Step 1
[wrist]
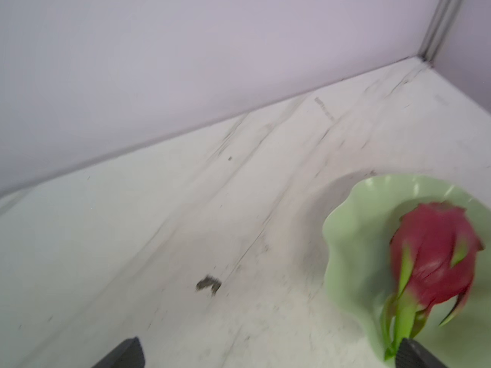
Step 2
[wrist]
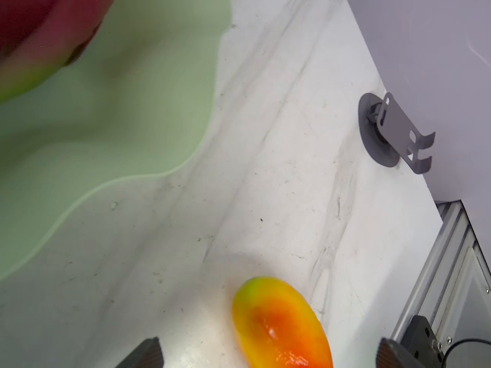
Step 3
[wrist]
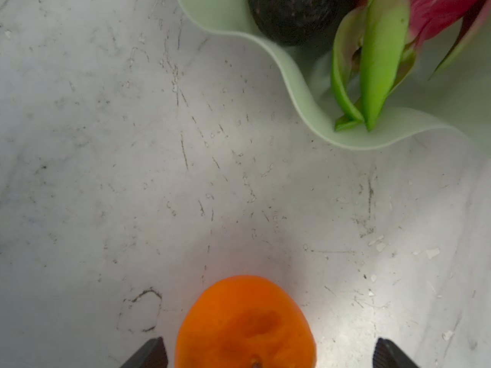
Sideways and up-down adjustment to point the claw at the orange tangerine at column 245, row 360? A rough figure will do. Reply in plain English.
The sideways and vertical offset from the gripper's axis to the orange tangerine at column 245, row 360 is 1cm to the left and 1cm down.
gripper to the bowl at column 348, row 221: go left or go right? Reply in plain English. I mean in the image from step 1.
The bowl at column 348, row 221 lies to the gripper's right.
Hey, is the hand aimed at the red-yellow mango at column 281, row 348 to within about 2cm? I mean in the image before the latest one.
no
